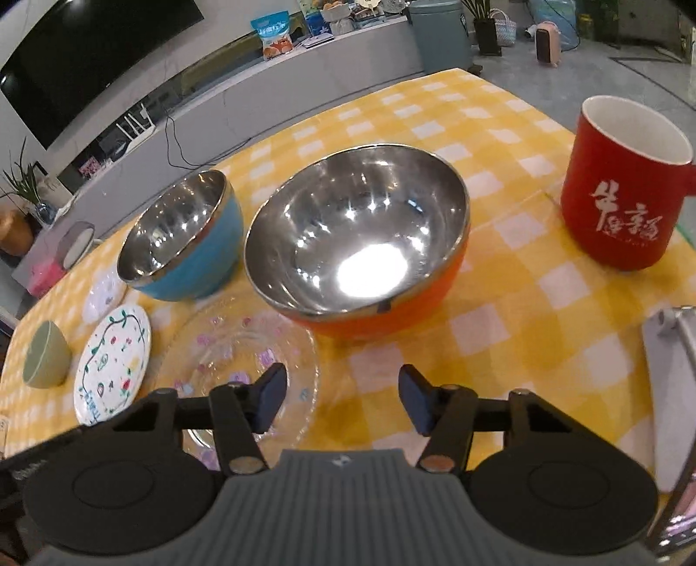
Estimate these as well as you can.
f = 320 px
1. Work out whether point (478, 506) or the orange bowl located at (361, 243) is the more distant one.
The orange bowl located at (361, 243)
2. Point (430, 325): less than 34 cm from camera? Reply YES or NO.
YES
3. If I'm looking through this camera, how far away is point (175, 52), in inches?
44 in
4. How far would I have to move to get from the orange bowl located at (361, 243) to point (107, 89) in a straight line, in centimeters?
184 cm
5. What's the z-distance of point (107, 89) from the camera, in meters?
1.09 m
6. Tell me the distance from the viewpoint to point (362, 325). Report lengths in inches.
5 in
